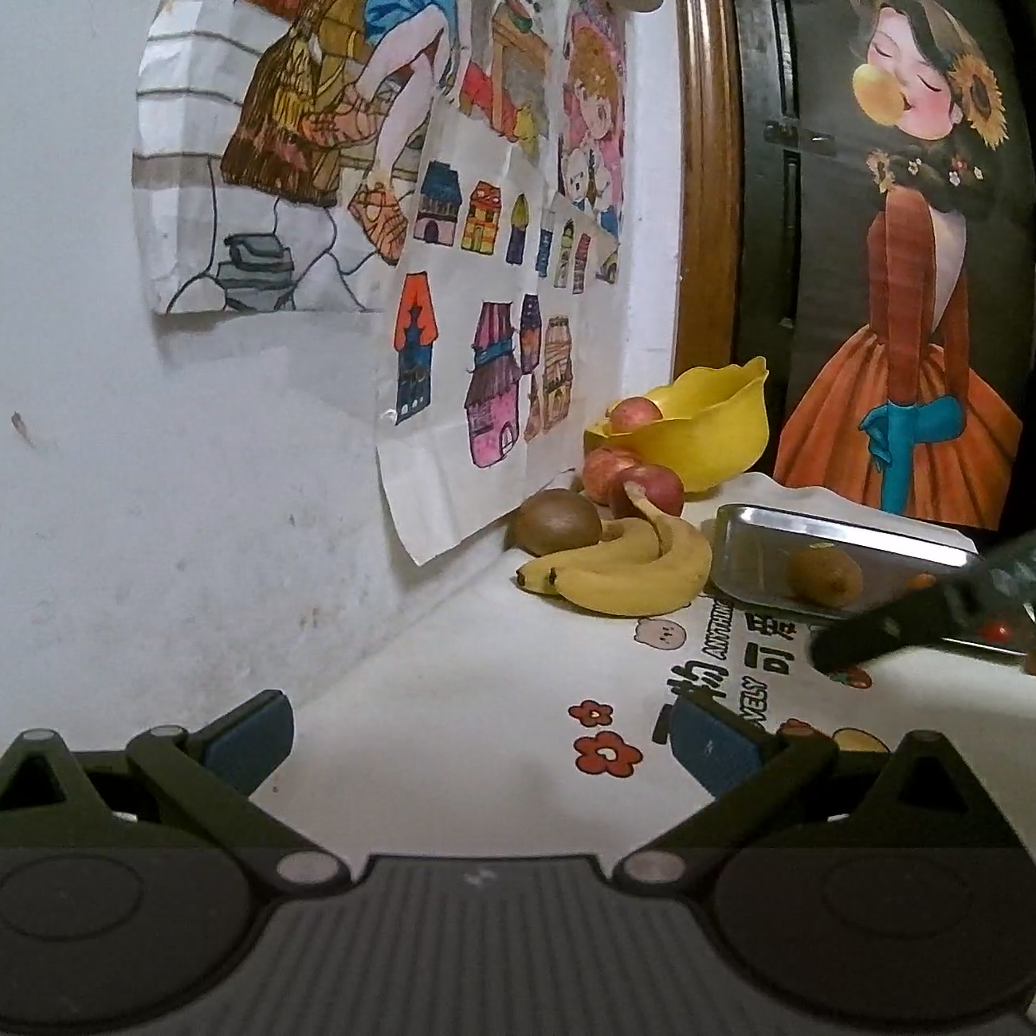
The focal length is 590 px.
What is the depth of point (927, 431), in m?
0.873
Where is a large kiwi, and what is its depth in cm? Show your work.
Pixel: (554, 519)
Opposite edges: (511, 529), (596, 511)
Span in pixels = sqrt((596 - 511)^2 + (529 - 511)^2) = 87 px
True span: about 6.6 cm
Depth = focal length * true span / span in pixels = 590 * 6.6 / 87 = 44.8 cm
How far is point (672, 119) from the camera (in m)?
0.622
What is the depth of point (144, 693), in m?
0.181
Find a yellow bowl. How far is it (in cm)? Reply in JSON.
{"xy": [713, 429], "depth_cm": 54.0}
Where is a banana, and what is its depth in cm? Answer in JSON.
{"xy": [629, 541], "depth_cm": 41.0}
